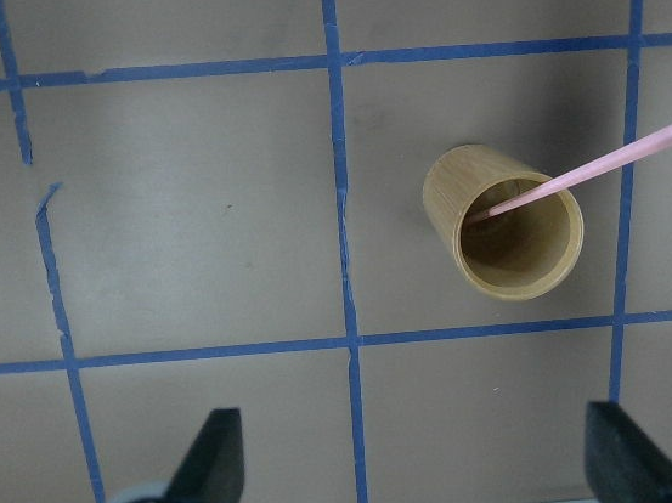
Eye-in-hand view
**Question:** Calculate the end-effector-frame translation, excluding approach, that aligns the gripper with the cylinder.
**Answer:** 9.4 cm to the right and 0.5 cm up

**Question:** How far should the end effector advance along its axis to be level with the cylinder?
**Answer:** approximately 25.1 cm

